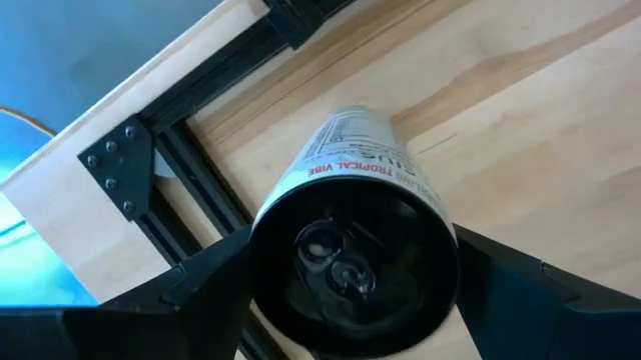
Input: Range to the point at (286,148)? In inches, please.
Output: approx. 9.1 inches
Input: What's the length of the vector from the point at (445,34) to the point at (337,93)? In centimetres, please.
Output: approx. 7.4 centimetres
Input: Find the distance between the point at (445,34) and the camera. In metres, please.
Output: approx. 0.195 metres
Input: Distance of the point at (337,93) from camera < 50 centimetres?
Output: yes
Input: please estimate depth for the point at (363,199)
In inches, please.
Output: approx. 2.9 inches
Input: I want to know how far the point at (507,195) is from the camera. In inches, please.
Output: approx. 8.8 inches
